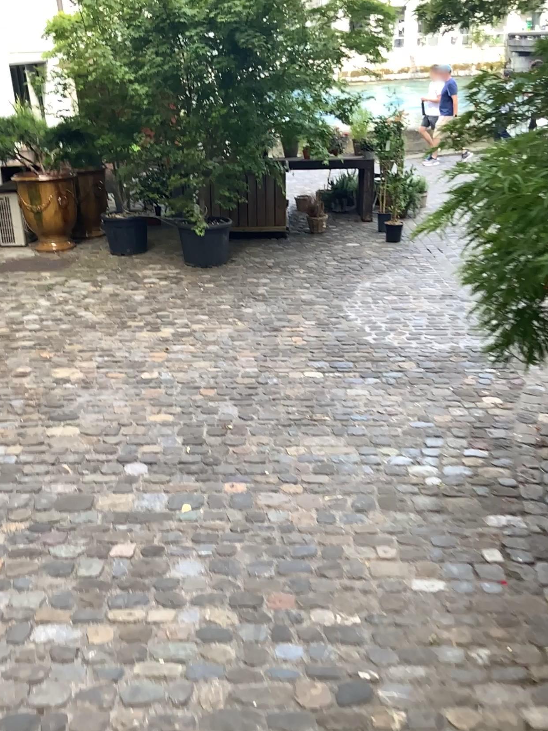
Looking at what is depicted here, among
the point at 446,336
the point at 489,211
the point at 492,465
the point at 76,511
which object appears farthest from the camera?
the point at 446,336

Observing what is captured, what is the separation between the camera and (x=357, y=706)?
188cm

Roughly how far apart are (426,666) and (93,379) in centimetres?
251

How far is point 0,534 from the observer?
2576 millimetres

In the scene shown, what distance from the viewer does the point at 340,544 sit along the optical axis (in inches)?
101

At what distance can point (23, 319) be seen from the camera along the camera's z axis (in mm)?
4893

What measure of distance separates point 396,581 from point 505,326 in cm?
116

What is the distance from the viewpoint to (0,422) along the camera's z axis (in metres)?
3.45

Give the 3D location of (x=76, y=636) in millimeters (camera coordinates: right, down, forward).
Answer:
(-586, 805, 2102)

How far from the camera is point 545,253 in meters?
1.27

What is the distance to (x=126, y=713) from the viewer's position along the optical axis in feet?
6.06

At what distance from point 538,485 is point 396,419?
771 mm

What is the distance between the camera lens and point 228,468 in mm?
3047

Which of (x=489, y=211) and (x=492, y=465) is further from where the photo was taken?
(x=492, y=465)

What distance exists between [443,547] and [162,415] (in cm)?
156

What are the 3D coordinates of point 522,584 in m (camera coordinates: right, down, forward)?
(0.83, 0.73, 2.38)

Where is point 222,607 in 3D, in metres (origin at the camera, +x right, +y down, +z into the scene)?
(-0.16, 0.76, 2.24)

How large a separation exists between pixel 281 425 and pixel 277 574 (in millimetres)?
1108

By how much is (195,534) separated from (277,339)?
6.97 ft

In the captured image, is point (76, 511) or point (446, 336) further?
point (446, 336)

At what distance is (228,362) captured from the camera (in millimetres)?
4167

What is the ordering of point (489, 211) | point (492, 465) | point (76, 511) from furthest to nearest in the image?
point (492, 465) > point (76, 511) > point (489, 211)
